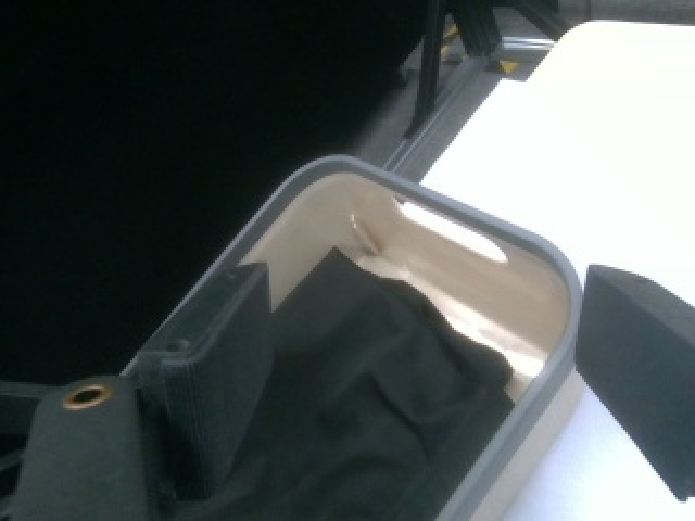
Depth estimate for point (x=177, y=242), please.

1.111 meters

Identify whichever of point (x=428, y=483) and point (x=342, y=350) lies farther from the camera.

point (x=342, y=350)

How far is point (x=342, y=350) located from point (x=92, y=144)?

0.849 meters

